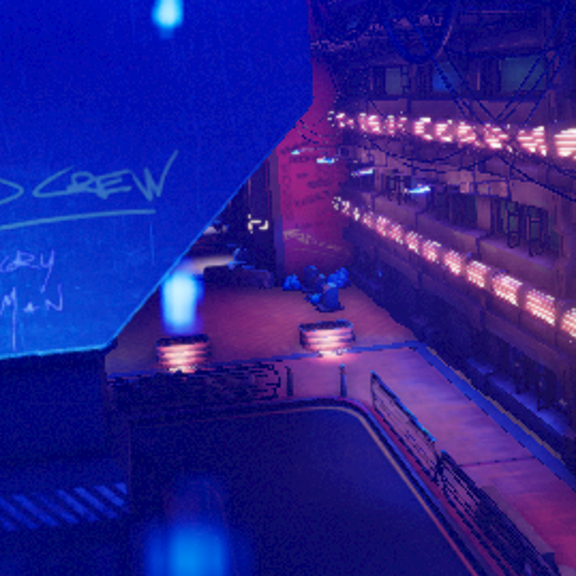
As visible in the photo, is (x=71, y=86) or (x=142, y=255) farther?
(x=142, y=255)

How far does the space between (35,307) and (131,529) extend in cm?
611

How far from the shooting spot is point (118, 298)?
1043cm

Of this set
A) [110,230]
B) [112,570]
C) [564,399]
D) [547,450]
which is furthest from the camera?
[547,450]

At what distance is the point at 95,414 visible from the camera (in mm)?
14177

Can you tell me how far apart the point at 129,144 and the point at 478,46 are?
16.0m

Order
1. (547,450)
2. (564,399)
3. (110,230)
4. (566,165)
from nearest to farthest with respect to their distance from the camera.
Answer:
(110,230) < (566,165) < (564,399) < (547,450)

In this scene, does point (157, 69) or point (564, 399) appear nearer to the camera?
point (157, 69)

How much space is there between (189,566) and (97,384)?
6059 millimetres

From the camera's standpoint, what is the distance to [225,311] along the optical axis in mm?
35650

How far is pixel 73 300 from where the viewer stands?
33.7 feet

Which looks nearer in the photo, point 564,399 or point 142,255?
point 142,255

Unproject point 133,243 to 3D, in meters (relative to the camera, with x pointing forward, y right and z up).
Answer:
(10.25, -2.36, 0.69)

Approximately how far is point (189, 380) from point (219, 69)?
17415 mm

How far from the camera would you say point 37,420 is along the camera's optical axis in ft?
45.7

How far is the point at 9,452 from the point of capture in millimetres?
13992

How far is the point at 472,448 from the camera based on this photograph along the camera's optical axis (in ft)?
75.3

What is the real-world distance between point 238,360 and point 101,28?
21302 millimetres

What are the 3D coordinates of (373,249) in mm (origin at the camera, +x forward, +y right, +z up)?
(34912, 3938, 2144)

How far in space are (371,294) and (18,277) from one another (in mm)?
27931

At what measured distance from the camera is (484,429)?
2404 cm

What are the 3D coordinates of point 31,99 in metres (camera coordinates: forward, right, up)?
(9.31, -3.77, 2.73)

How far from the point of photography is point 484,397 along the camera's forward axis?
26.2 meters
